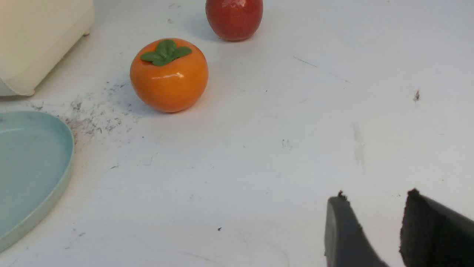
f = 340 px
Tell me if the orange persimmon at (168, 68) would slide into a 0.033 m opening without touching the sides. no
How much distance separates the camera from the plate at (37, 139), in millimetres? Close to 356 mm.
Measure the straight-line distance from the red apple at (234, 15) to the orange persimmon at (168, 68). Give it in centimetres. approx 15.6 cm
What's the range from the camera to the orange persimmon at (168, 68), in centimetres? About 33.7 cm from the camera.
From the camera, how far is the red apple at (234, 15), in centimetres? The camera is 44.6 cm from the red apple at (234, 15).
